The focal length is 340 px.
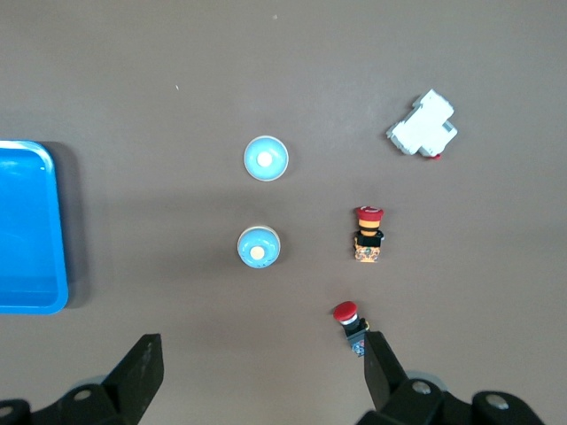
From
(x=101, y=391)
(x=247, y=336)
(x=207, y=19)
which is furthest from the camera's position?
(x=247, y=336)

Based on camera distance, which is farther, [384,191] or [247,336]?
[247,336]

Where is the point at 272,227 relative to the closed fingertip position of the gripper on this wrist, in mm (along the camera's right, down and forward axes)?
(-9, -38, 358)

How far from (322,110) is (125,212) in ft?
1.096

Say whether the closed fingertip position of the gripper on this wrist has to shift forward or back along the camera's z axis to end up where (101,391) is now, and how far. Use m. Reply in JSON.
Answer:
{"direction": "back", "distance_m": 0.058}

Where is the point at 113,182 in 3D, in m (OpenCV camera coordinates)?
(-0.259, -0.047, 0.516)

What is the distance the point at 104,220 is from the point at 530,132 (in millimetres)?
639

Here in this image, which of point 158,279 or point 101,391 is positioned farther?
point 158,279

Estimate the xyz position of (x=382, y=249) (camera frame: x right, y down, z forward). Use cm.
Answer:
(14.7, 5.4, 52.0)

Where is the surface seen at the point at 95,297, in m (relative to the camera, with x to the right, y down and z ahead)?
(-0.308, 0.136, 0.551)

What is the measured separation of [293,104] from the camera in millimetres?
487

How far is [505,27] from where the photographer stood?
1.502 feet

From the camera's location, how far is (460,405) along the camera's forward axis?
103 mm

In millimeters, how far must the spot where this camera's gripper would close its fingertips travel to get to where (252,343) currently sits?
423

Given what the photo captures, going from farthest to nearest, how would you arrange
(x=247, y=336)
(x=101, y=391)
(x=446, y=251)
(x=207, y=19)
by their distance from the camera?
(x=247, y=336)
(x=446, y=251)
(x=207, y=19)
(x=101, y=391)

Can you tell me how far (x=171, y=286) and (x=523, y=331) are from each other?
0.561 metres

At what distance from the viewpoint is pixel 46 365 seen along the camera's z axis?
1.895ft

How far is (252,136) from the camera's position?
1.633ft

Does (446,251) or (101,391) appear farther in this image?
(446,251)

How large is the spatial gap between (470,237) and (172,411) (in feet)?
1.863

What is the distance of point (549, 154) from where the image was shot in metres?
0.485

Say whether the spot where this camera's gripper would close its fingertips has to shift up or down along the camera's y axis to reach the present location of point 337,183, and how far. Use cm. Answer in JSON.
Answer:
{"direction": "up", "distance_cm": 10.4}

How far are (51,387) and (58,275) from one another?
227mm

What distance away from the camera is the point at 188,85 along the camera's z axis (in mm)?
487

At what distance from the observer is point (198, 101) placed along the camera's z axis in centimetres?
49.1

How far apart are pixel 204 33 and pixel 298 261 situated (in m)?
0.355

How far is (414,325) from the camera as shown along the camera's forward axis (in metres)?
0.540
